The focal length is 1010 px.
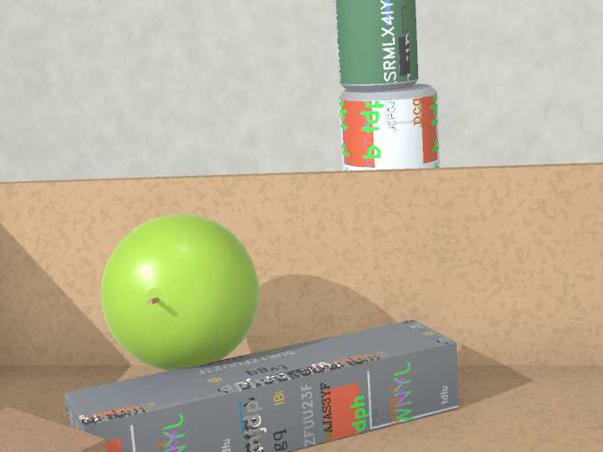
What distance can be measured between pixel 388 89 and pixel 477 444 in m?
0.262

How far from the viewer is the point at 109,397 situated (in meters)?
0.476

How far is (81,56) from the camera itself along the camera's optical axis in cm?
287.2

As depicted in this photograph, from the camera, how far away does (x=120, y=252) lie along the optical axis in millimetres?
505

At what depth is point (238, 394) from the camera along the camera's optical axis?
475mm

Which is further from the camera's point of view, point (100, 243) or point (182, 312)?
point (100, 243)

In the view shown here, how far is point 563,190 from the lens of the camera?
55.8 centimetres

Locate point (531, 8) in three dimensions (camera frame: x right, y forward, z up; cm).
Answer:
(59.3, 258.4, 56.1)

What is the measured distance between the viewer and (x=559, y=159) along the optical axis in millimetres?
2655

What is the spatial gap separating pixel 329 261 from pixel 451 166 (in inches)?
85.54

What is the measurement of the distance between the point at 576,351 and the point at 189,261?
236mm

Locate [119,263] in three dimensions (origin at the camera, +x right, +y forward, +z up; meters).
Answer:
(-0.090, 0.501, -0.018)

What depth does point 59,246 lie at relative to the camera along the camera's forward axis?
61.9 centimetres

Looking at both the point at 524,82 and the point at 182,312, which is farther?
the point at 524,82

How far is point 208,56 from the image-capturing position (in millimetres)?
2794

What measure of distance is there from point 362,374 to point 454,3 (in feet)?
7.382

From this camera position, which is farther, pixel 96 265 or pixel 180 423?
pixel 96 265
